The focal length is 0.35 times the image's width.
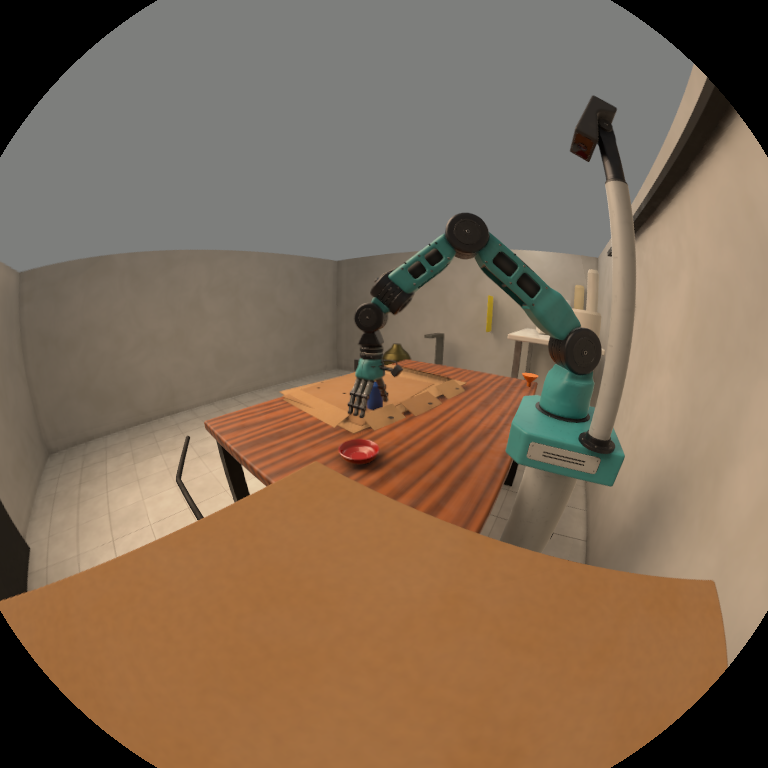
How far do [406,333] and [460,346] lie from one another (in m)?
0.843

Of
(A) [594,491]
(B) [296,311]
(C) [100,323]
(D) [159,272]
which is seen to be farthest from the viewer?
(B) [296,311]

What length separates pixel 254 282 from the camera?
3176 mm

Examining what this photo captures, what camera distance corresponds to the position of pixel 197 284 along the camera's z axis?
2529mm

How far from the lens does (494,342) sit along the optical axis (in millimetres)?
3137

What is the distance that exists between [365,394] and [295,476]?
48.7 centimetres

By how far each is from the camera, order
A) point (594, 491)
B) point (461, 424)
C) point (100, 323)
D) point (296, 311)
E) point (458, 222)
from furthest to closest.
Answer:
point (296, 311), point (100, 323), point (594, 491), point (461, 424), point (458, 222)

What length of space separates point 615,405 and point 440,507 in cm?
41.8

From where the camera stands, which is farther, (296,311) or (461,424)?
(296,311)

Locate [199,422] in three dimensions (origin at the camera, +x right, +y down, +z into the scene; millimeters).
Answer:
(-2010, 420, 2432)

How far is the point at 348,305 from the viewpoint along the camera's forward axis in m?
4.376

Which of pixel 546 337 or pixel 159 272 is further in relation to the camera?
pixel 159 272

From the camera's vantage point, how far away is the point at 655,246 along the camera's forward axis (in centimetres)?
65.6

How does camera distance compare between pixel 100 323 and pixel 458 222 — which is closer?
pixel 458 222

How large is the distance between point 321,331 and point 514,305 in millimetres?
3019

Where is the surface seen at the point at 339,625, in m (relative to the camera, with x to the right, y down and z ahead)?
(-0.016, 0.088, 0.069)

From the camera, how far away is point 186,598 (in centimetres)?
6.3

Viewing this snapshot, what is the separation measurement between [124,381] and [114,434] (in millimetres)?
616

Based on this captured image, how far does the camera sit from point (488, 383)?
144.9 cm

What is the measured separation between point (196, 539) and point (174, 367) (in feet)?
11.144

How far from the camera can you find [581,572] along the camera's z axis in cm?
7.9

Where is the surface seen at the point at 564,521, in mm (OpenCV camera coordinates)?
(1107, 844, 1238)

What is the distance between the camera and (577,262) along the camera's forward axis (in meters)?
2.284
